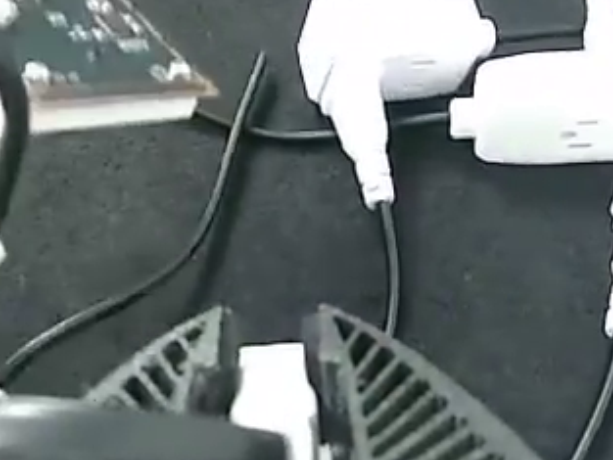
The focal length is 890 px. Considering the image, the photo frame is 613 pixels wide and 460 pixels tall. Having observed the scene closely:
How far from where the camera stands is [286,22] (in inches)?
11.22

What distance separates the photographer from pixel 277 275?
238 millimetres

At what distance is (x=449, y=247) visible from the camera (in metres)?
0.241

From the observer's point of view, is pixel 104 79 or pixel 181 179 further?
pixel 181 179

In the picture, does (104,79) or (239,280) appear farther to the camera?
(239,280)

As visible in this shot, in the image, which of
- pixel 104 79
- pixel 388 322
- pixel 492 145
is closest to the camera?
pixel 104 79

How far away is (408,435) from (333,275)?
13.1 cm

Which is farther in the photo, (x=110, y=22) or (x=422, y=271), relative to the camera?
(x=422, y=271)

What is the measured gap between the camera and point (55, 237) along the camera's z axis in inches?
9.62

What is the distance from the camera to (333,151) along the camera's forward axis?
0.258m

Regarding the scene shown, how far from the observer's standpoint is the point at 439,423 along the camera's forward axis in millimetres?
105

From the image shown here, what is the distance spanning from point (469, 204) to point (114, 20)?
124 millimetres

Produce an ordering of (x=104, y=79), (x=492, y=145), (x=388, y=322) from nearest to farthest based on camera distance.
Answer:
(x=104, y=79)
(x=388, y=322)
(x=492, y=145)

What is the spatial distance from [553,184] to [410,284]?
53mm

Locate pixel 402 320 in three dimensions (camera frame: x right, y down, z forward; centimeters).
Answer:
(2.5, 2.3, 23.1)

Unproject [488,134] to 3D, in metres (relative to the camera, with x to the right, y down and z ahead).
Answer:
(0.050, -0.027, 0.244)

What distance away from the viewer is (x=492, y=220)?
246 millimetres

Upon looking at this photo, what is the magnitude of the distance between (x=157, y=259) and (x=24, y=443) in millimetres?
160

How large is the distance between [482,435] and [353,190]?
154 mm

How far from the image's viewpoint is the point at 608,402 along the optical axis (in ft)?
0.699

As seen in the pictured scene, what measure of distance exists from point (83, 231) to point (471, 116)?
0.364ft

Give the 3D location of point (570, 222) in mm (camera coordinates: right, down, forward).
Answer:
(74, -2, 245)

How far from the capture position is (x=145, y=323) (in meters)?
0.231
